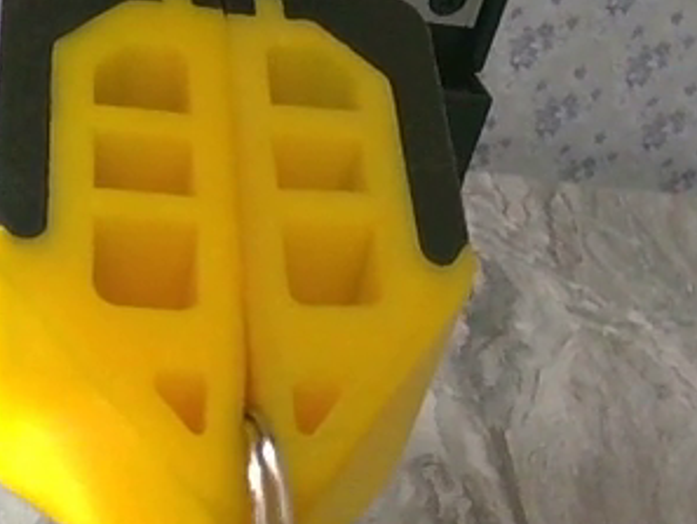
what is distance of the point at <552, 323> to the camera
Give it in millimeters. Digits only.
721
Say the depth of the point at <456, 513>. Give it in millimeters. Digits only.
566
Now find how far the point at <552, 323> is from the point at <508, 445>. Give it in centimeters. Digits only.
13.5
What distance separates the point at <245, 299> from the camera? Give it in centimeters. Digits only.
8.9
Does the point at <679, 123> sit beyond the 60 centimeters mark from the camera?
Yes
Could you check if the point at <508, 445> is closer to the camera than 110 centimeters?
Yes
